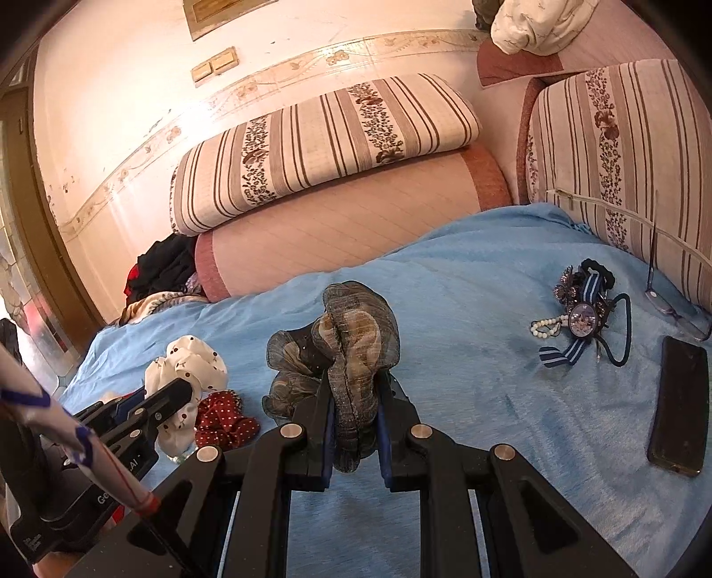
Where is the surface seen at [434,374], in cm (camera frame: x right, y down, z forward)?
(8.2, 6.7, 25.9)

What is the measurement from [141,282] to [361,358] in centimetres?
96.6

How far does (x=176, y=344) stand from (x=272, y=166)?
447mm

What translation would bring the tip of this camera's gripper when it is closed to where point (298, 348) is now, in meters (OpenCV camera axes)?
(-0.031, -0.014, 0.019)

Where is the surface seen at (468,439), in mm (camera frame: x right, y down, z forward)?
(95, 107, 188)

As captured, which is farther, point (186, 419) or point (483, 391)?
point (483, 391)

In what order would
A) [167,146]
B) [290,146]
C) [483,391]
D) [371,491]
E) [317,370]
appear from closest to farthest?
[317,370], [371,491], [483,391], [290,146], [167,146]

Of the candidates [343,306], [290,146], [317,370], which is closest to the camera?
[343,306]

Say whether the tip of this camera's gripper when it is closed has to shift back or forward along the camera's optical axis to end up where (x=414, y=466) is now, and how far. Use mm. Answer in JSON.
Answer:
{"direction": "back", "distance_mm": 63}

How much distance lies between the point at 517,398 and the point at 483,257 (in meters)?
0.267

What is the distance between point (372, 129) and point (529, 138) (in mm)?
361

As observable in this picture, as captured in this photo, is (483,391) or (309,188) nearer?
(483,391)

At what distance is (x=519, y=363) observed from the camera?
225 mm

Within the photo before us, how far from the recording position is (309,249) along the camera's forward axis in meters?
0.580

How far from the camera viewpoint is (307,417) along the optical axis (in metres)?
0.086

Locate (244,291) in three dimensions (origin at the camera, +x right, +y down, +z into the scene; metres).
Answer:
(-0.256, -0.038, 0.622)

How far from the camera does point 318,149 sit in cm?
48.1

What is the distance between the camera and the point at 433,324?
31.7 centimetres

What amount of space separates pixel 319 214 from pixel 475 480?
1.848ft

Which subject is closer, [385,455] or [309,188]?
[385,455]

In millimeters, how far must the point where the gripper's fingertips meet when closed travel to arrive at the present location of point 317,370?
22

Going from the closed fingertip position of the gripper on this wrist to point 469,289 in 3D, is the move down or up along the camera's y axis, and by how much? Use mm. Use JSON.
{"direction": "up", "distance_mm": 60}

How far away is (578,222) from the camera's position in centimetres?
37.5

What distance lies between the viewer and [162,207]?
30.97 inches

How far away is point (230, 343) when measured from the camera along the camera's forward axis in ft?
1.374

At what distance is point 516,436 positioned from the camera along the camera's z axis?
17.0 centimetres

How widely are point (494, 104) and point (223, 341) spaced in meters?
0.850
